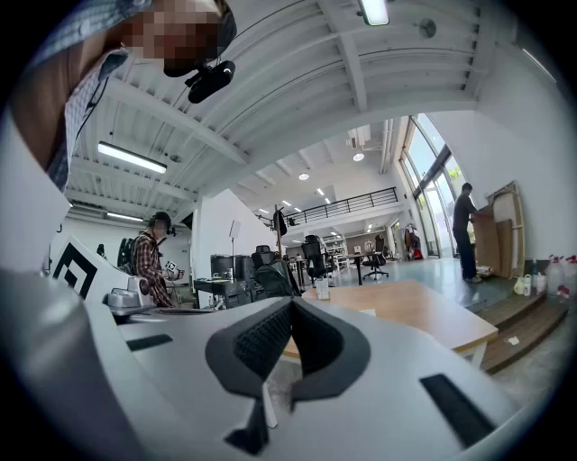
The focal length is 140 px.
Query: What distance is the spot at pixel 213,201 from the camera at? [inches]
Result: 127.5in
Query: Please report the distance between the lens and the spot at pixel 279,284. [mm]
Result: 1252mm
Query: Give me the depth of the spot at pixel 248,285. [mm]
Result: 1829mm
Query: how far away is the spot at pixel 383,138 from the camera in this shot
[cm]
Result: 397.2cm
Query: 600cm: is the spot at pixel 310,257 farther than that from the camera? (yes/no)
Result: no
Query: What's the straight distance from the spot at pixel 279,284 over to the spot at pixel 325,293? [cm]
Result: 46.9cm
